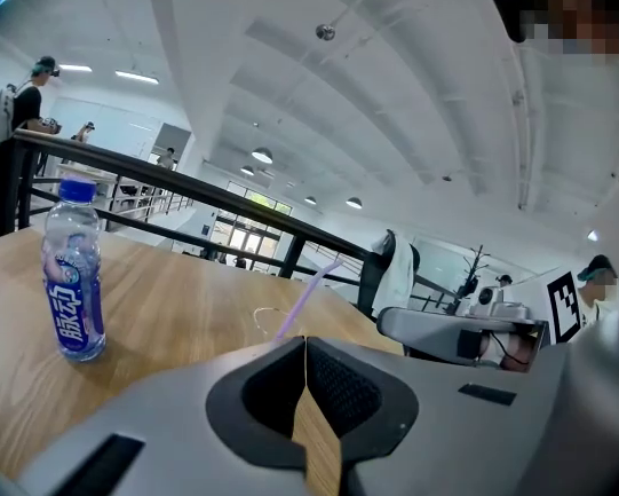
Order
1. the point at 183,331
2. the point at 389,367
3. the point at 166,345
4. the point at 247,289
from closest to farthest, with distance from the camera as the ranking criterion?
1. the point at 389,367
2. the point at 166,345
3. the point at 183,331
4. the point at 247,289

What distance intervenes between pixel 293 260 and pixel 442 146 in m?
4.256

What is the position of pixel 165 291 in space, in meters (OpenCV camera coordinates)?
(-0.327, 0.096, 0.315)

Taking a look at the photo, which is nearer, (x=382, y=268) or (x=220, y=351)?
(x=220, y=351)

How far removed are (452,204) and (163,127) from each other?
8.218 meters

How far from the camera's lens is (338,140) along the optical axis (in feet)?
14.183

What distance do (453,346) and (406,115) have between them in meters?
4.163

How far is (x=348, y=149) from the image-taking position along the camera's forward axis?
4566 mm

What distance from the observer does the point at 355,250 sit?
1.030m

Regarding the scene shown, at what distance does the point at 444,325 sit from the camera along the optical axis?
0.313 feet

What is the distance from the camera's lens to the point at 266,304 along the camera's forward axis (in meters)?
0.475

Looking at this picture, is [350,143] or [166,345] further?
[350,143]

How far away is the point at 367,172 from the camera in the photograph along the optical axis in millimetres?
5339

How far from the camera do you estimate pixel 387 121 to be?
3.110 meters

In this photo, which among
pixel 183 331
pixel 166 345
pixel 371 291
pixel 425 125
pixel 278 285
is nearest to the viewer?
pixel 166 345

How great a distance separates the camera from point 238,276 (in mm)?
572

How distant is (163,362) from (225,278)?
0.352 meters

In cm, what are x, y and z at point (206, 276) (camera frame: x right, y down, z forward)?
(-30.9, 8.4, 46.6)

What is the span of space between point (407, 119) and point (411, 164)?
1.518 metres

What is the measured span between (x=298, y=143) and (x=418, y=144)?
3.387 metres

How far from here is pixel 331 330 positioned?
0.477 meters

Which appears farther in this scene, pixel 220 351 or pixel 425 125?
pixel 425 125

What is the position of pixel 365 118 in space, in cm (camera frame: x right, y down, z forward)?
(124.9, -286.9, 326.3)
